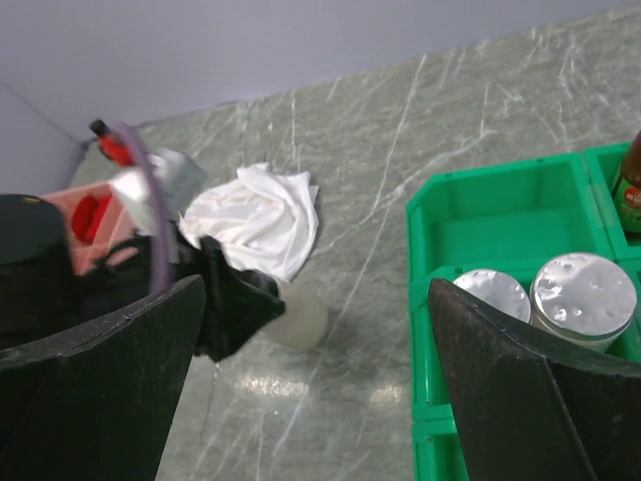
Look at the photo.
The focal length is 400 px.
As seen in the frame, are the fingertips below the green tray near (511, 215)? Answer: Yes.
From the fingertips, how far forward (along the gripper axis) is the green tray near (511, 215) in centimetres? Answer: 22.9 centimeters.
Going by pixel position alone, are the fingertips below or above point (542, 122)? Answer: Below.
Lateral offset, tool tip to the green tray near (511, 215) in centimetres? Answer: 21.4 centimeters to the right.
